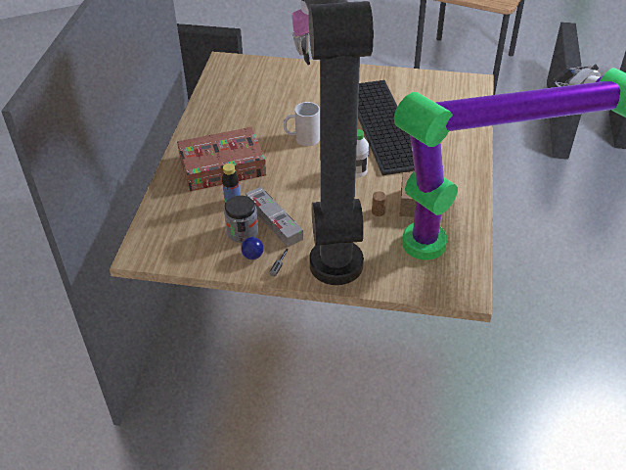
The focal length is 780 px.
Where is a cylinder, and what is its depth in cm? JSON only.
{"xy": [379, 204], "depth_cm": 202.7}
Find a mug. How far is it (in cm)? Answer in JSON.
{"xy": [305, 123], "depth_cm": 221.3}
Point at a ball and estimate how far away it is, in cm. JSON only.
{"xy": [252, 248], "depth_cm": 191.3}
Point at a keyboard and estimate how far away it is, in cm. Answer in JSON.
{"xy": [383, 129], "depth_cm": 229.2}
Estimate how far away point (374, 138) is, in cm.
226.4
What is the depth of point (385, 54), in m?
3.973
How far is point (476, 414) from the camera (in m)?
2.490
